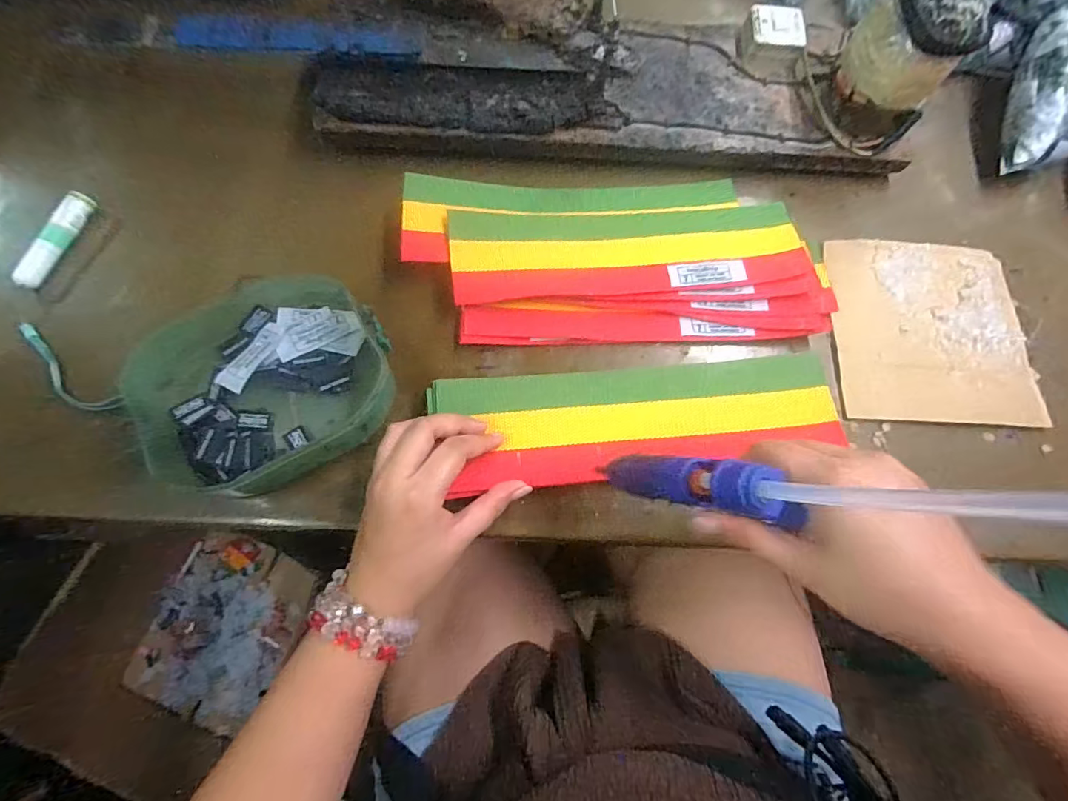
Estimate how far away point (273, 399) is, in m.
0.329
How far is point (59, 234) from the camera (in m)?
0.388
